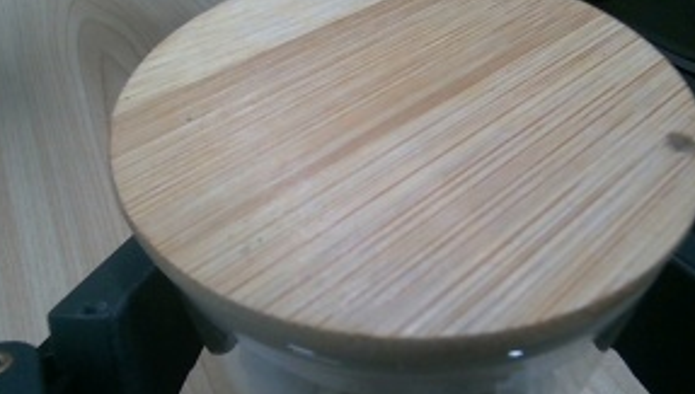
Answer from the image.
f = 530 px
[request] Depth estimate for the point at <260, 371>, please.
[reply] 61 mm
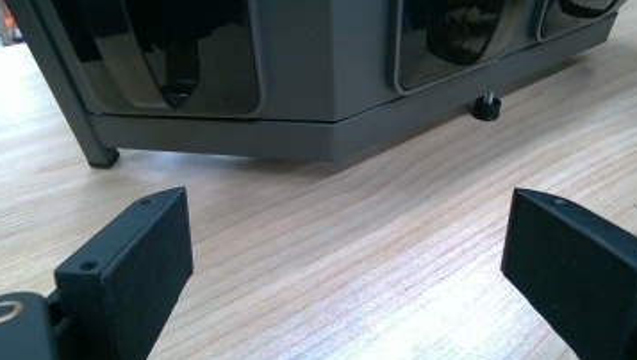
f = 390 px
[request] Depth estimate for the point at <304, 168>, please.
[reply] 224 mm
